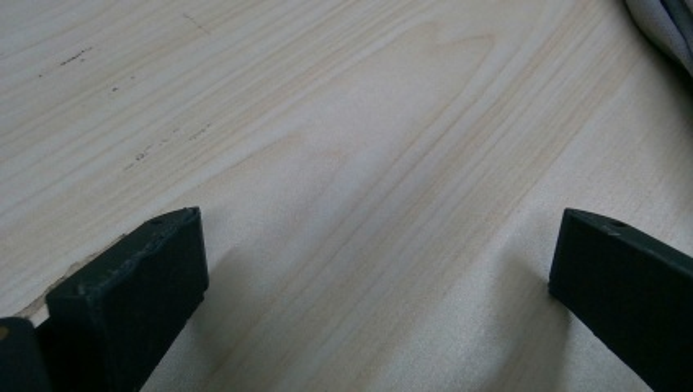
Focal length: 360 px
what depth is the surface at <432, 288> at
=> 0.103 m.
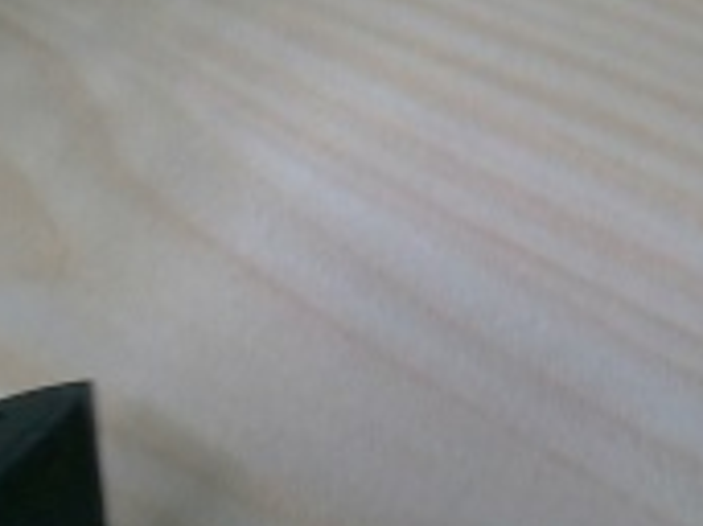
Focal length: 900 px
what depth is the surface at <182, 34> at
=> 0.144 m.
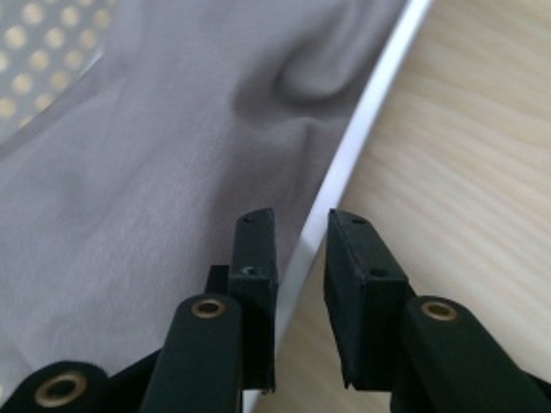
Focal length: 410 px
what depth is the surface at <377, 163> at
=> 0.194 m.
